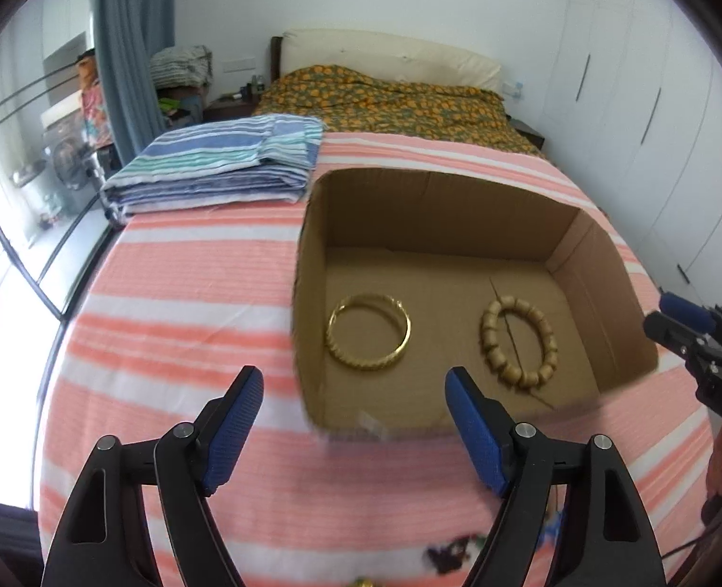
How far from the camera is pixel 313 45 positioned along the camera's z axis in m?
1.442

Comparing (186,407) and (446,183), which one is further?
(446,183)

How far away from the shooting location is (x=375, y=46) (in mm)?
1481

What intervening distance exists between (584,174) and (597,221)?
1.945 metres

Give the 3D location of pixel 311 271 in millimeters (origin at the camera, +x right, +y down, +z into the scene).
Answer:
(-35, -15, 203)

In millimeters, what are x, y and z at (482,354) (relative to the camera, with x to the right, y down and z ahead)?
(105, 53, 236)

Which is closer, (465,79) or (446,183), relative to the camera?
(446,183)

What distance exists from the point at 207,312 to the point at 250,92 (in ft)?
7.399

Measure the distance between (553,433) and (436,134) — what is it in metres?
1.547

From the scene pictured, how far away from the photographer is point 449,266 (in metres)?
0.299

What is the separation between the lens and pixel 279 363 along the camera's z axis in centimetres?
21.9

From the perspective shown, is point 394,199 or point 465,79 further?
point 465,79

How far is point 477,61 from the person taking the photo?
1571 mm

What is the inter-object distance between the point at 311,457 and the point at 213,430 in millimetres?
130

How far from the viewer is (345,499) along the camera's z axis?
0.160 meters

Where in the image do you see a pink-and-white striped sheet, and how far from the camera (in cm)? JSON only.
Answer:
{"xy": [189, 273], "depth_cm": 26.4}

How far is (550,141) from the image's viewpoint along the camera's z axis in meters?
1.968

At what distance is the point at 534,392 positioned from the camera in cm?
21.5
